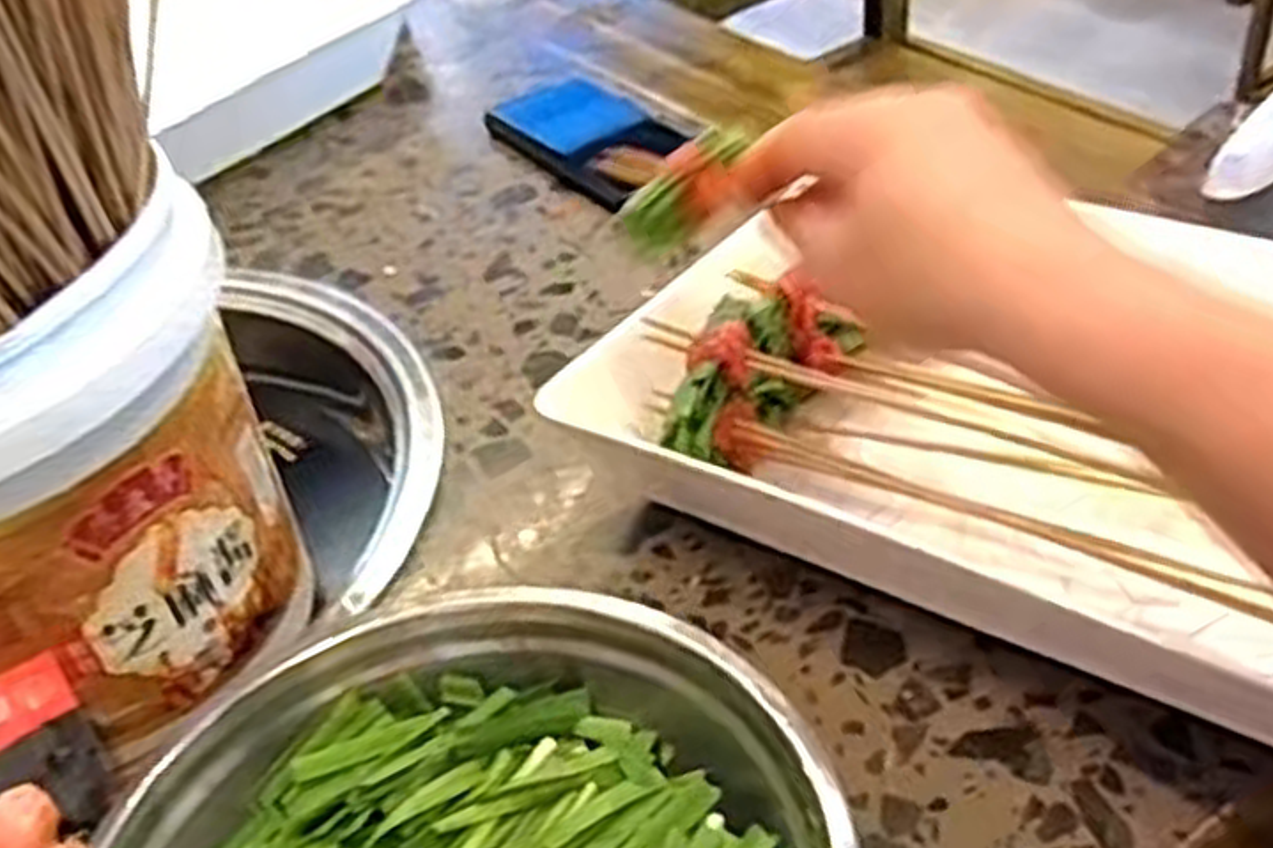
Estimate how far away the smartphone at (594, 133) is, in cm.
74.9
